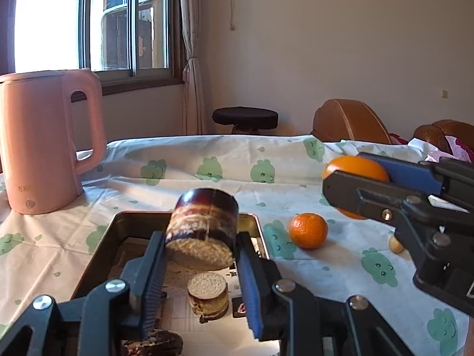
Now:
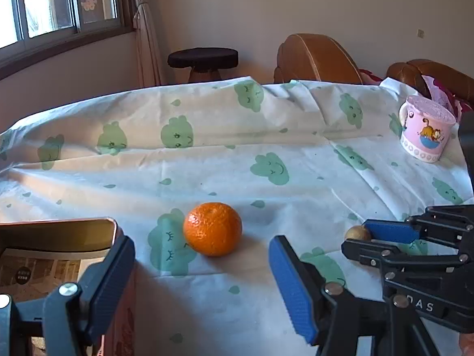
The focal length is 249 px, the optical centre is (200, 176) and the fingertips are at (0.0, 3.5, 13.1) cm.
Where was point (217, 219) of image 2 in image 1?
[315, 221]
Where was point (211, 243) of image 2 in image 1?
[312, 235]
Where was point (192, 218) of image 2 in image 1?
[295, 222]
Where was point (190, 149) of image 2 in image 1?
[273, 184]
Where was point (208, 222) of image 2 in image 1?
[309, 223]
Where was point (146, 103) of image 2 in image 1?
[238, 146]
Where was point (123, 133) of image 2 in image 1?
[220, 167]
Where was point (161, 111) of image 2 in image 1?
[250, 154]
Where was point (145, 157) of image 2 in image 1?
[241, 186]
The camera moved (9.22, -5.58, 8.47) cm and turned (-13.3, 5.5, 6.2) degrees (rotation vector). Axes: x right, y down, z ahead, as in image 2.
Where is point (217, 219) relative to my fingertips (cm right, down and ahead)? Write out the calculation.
In image 1: (315, 221)
Lens distortion: too large to triangulate
Estimated depth ≈ 18.5 cm
Right of the camera = (x - centre x) * depth / focal length = (217 - 200) * 18.5 / 249 = 1.3 cm
Down from the camera = (y - centre y) * depth / focal length = (219 - 176) * 18.5 / 249 = 3.2 cm
From the fingertips = (right, down, depth) - fingertips = (1.3, 3.2, 18.5) - (0.0, 3.5, 13.1) = (1.3, -0.3, 5.4) cm
If I closed now, would that point be between the fingertips? no
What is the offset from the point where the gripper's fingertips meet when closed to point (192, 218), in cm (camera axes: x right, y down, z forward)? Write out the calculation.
In image 1: (295, 222)
Lens distortion: too large to triangulate
Estimated depth ≈ 19.3 cm
Right of the camera = (x - centre x) * depth / focal length = (192 - 200) * 19.3 / 249 = -0.6 cm
Down from the camera = (y - centre y) * depth / focal length = (218 - 176) * 19.3 / 249 = 3.3 cm
From the fingertips = (right, down, depth) - fingertips = (-0.6, 3.3, 19.3) - (0.0, 3.5, 13.1) = (-0.6, -0.2, 6.2) cm
If I closed now, would that point be between the fingertips? no
